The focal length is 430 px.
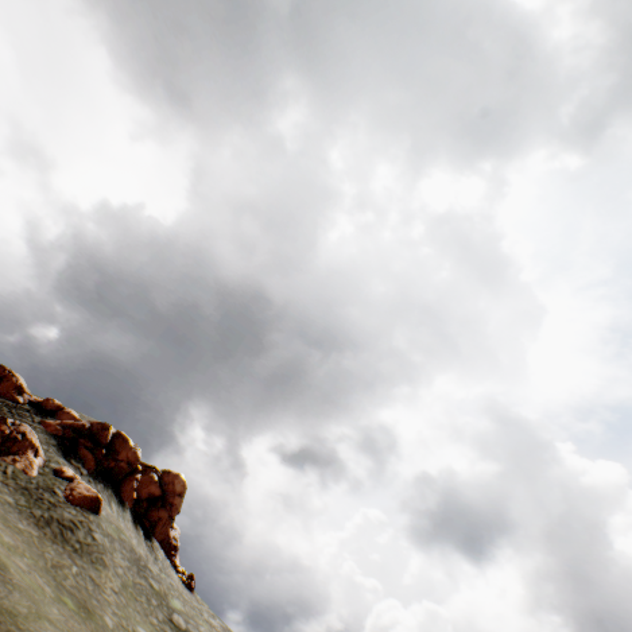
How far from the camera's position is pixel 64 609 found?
19.5 metres

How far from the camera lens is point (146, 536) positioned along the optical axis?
1797 inches

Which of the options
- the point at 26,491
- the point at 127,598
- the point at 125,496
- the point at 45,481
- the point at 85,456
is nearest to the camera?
the point at 127,598

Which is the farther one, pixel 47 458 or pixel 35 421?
pixel 35 421

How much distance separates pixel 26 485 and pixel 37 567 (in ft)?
34.4

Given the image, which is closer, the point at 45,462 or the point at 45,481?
the point at 45,481

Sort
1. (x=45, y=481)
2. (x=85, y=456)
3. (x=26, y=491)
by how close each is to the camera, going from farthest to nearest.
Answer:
(x=85, y=456) → (x=45, y=481) → (x=26, y=491)

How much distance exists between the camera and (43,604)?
17836mm

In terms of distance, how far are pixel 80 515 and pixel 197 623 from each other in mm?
11630

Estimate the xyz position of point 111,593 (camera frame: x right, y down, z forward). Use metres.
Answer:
(-11.79, 15.78, 25.83)

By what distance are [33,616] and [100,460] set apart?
2803cm

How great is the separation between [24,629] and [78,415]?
37216 mm

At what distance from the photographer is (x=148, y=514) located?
4975 centimetres

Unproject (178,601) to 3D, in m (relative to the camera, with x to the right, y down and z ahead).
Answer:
(-10.30, 21.12, 33.69)

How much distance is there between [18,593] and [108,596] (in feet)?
34.1

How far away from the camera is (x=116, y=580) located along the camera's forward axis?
27.7m

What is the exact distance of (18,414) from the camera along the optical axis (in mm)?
40093

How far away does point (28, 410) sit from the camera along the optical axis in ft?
139

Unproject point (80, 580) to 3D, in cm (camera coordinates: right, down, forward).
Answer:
(-1276, 1412, 2423)

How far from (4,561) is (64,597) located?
416 cm

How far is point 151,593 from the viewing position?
100 feet

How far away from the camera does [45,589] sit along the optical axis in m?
19.8

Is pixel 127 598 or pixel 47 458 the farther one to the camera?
pixel 47 458
